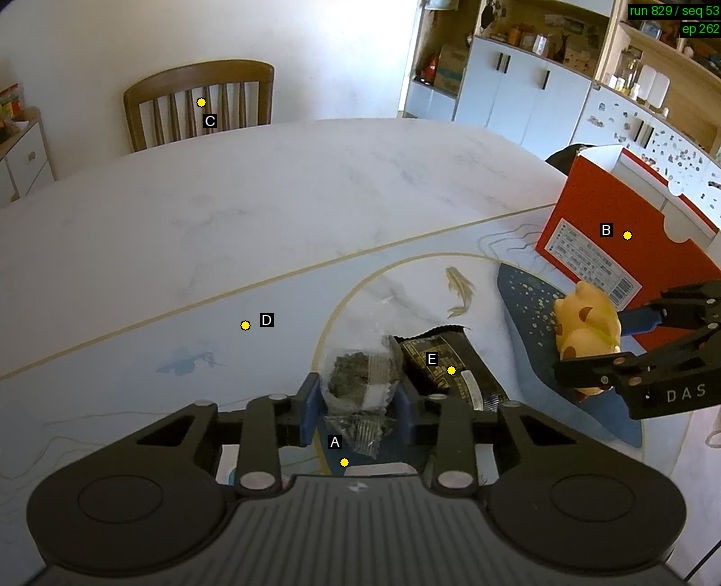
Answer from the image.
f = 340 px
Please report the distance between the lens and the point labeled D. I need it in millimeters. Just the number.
200

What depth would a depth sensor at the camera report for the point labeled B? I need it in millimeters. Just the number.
206

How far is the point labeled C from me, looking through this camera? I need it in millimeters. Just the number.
803

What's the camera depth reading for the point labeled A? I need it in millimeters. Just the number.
147

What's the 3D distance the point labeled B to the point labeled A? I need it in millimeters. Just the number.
267

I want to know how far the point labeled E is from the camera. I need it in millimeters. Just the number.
154

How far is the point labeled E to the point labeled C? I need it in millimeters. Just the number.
1032

